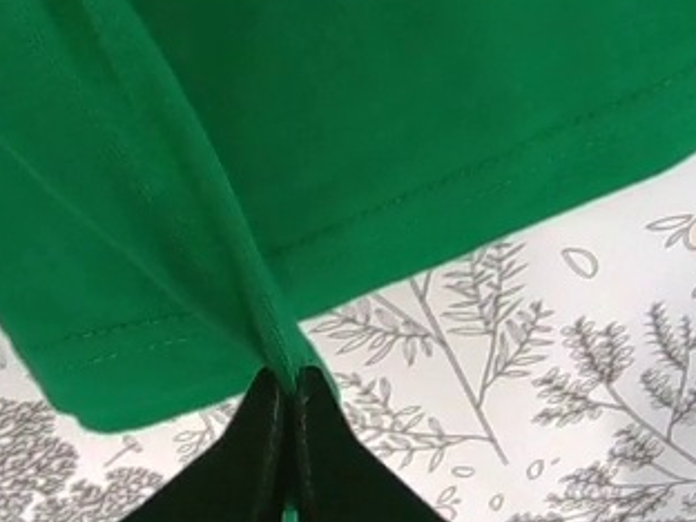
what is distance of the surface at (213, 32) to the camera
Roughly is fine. 16 centimeters
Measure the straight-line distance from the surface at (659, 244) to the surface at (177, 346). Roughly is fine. 11 centimeters
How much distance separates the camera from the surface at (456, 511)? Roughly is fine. 25 centimeters
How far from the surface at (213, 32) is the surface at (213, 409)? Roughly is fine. 10 centimeters
